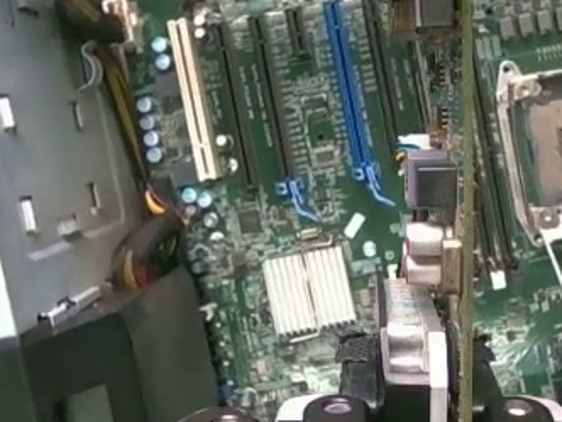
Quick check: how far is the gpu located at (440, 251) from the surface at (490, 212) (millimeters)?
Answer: ~233mm
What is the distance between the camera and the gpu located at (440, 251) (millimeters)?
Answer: ~135mm
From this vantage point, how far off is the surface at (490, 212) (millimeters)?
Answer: ~353mm
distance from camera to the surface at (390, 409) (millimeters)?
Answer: ~116mm
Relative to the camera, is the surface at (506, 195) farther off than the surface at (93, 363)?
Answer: yes
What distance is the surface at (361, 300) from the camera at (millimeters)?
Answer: ~369mm
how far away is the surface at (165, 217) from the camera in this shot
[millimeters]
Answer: ~318mm
